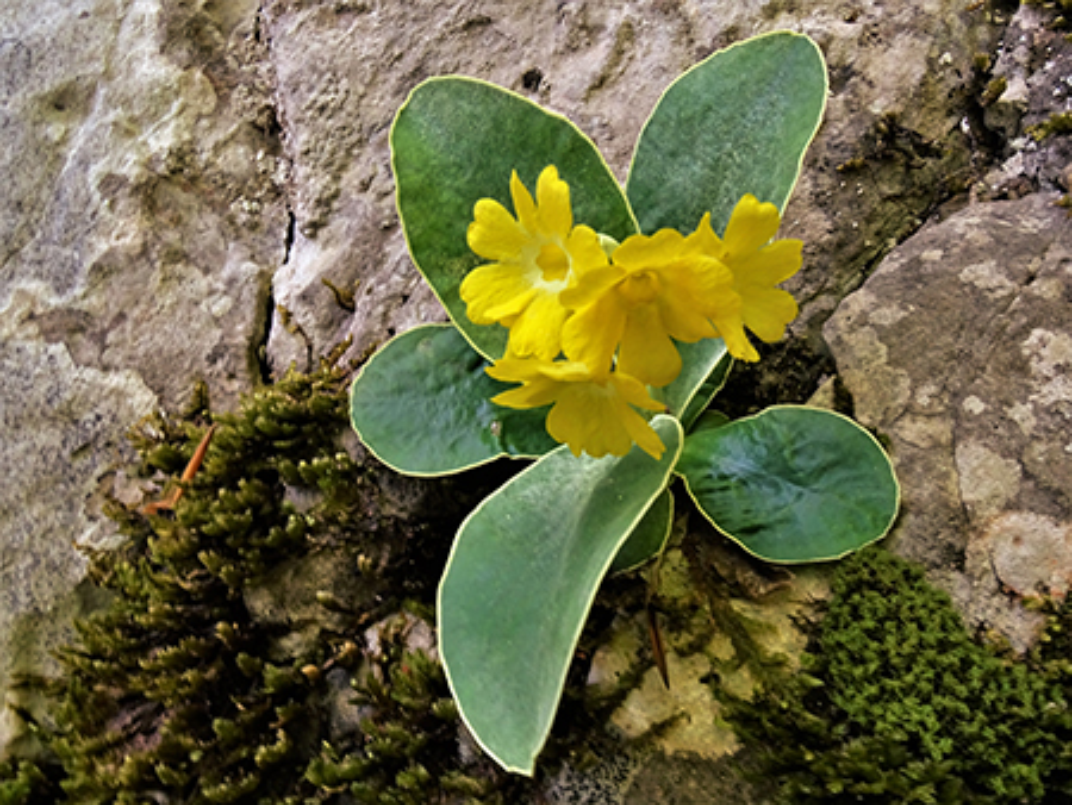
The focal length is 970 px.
(1) Determine the distance from the yellow petal at (x=649, y=348) to the flower cluster at (x=618, y=308). Say it as you would aloud.
Solution: Seven millimetres.
(2) The flower cluster less wide than 20 millimetres? True or false?
Solution: False.
(3) Roughly how far is the yellow flower at (x=527, y=263) from the broad oval leaf at (x=727, y=141) in the actual scene? Say it as you would aloud.
Solution: Forty millimetres.
